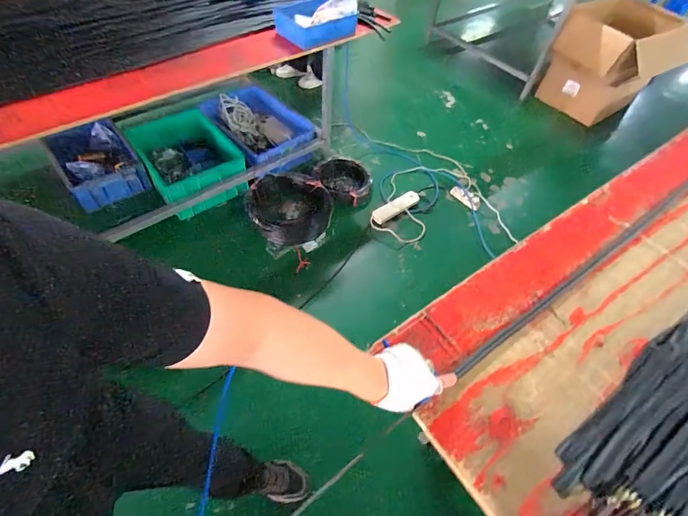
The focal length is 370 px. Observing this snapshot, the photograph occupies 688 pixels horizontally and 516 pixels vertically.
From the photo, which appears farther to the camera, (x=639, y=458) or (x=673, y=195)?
(x=673, y=195)

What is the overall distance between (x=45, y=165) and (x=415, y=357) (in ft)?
6.176

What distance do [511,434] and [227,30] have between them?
164.5cm

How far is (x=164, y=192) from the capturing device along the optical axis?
5.732 ft

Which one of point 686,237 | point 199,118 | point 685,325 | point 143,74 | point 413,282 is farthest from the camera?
point 199,118

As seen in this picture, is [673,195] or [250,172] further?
[250,172]

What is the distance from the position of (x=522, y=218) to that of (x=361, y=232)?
1.049 m

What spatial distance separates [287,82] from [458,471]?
270.8cm

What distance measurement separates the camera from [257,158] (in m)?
1.915

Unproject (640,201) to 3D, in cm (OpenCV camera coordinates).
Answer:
(82.6, -15.8, 101.9)

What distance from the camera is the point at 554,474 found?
1.954 feet

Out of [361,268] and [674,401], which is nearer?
[674,401]

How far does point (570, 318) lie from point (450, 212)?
48.68 inches

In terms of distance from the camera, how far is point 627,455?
0.597m

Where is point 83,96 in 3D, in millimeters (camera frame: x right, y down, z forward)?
(-786, -487, 1104)

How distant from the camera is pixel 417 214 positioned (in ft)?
6.346

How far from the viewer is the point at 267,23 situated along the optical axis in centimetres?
147.1

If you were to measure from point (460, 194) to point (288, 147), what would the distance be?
3.195ft

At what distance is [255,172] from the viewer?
1.839 metres

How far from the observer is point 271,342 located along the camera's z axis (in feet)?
1.388

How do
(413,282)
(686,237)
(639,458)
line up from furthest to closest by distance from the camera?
(413,282) > (686,237) > (639,458)

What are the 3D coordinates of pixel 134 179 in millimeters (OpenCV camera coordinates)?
(-1025, -385, 1788)

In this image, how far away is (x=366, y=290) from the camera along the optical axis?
1.663 metres
